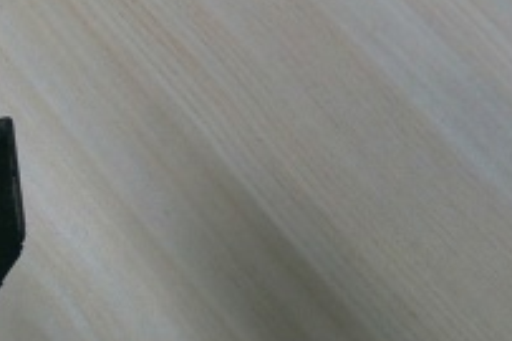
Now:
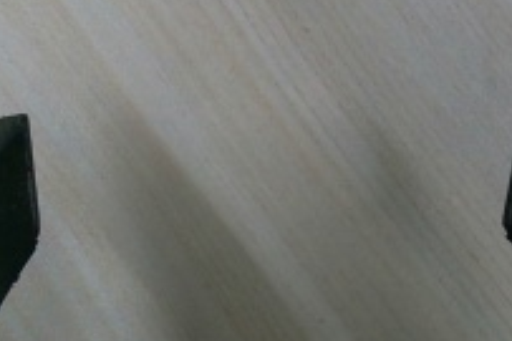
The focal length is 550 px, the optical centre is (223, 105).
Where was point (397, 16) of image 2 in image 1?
[330, 123]
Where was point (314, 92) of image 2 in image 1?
[270, 188]
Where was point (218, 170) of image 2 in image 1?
[198, 257]
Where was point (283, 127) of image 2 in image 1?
[248, 218]
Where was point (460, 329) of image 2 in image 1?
out of view
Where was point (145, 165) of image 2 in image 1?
[139, 257]
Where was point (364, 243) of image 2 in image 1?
[321, 310]
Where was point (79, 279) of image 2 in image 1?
out of view
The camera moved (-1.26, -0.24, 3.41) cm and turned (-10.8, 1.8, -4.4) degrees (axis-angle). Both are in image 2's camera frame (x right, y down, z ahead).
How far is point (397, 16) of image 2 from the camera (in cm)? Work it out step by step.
In image 1: (330, 123)
Lens distortion: small
With the camera's turn undone = (330, 123) rotated by (10.8, -1.8, 4.4) degrees = (315, 27)
Shift in x = 315 - 397 = -82 px
Pixels from centre = 315 - 223 = 92 px
Depth = (focal length * move right - pixels from centre * move ahead) / shift = (550 * (-1.26) - 92 * 3.41) / (-82) = (-693 - 313.72) / (-82) = -1006.72 / (-82) = 12.3 cm
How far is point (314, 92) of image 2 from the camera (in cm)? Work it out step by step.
In image 1: (270, 188)
Lens distortion: small
With the camera's turn undone = (270, 188) rotated by (10.8, -1.8, 4.4) degrees = (250, 86)
Shift in x = 250 - 314 = -64 px
Pixels from centre = 250 - 223 = 27 px
Depth = (focal length * move right - pixels from centre * move ahead) / shift = (550 * (-1.26) - 27 * 3.41) / (-64) = (-693 - 92.07) / (-64) = -785.07 / (-64) = 12.3 cm
